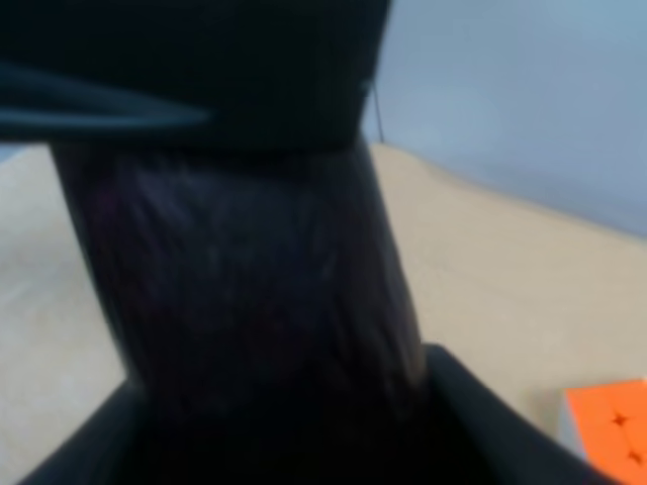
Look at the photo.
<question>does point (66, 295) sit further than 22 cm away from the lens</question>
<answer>yes</answer>
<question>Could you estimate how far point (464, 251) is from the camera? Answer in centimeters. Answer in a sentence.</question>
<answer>Looking through the camera, point (464, 251) is about 47.6 cm away.</answer>
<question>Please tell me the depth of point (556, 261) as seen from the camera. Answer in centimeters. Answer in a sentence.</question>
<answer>The z-distance from the camera to point (556, 261) is 45.5 cm.</answer>
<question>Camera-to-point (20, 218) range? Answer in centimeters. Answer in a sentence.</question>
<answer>Point (20, 218) lies at roughly 59.0 cm from the camera.</answer>
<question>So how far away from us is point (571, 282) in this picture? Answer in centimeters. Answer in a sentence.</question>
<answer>In camera coordinates, point (571, 282) has a depth of 43.7 cm.</answer>
